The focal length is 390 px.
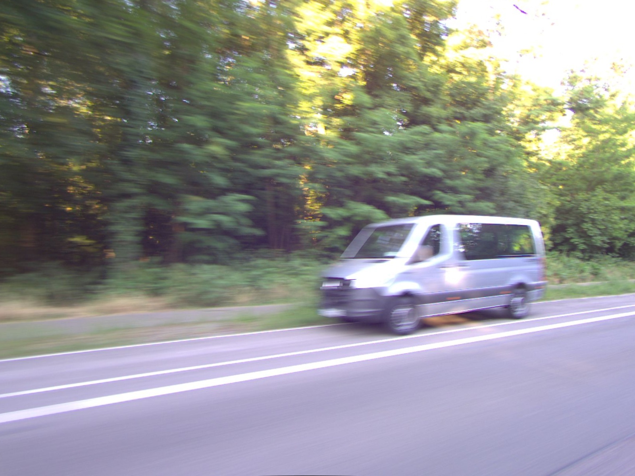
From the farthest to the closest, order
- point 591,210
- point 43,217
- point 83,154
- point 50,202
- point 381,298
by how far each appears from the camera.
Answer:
1. point 591,210
2. point 50,202
3. point 43,217
4. point 83,154
5. point 381,298

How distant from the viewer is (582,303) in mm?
11465

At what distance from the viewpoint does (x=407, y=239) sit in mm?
7672

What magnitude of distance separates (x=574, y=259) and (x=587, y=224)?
358 cm

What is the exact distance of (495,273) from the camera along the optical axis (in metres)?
8.80

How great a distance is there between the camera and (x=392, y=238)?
9501mm

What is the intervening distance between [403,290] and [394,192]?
9539 mm

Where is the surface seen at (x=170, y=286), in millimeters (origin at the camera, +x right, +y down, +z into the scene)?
(-4213, 1344, 11067)

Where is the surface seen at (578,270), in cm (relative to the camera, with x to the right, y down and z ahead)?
(1426, 169, 2163)

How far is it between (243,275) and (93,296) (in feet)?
14.9

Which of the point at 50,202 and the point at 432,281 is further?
the point at 50,202

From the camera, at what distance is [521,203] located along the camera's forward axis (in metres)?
18.3

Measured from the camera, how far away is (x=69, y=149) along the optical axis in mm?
10323

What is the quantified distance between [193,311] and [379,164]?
9.33 m

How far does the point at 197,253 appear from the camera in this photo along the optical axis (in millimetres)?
15458

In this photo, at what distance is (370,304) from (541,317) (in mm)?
4576

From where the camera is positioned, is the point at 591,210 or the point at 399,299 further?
the point at 591,210

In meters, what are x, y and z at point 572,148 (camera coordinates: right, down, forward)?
(21.22, -7.17, 33.04)

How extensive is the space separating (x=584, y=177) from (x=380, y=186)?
16.3 meters

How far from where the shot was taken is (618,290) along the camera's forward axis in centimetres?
1635

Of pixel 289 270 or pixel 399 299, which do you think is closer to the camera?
pixel 399 299

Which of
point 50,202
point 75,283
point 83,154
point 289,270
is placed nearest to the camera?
point 83,154

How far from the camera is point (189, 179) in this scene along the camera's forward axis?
15.6 metres
